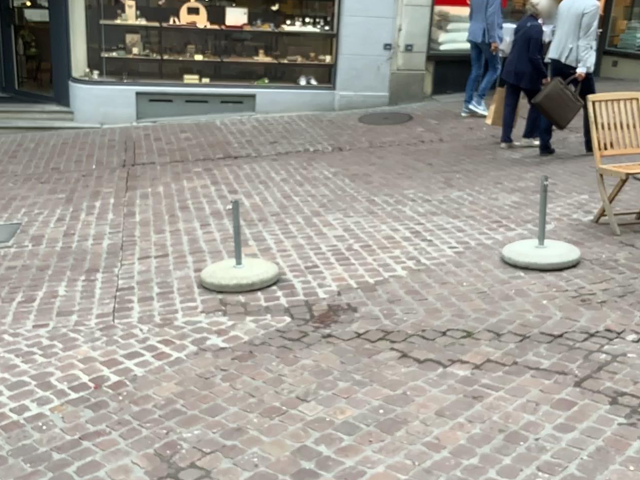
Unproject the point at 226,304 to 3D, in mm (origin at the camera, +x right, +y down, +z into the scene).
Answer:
(-505, 352, 4423)

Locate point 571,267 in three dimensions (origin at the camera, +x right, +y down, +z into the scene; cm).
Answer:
(149, 16, 482)

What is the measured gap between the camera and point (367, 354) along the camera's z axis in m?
3.72

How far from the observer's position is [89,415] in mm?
3231

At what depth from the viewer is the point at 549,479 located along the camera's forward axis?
8.75 ft

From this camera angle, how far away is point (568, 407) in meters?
3.15

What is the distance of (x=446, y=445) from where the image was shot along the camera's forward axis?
9.53 feet

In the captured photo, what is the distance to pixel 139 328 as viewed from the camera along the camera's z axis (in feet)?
13.6

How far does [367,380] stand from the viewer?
11.3ft

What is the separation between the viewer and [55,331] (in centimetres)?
412

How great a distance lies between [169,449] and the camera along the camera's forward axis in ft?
9.68

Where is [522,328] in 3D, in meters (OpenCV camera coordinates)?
(0.99, 0.43, 3.98)

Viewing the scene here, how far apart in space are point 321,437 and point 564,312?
175 centimetres
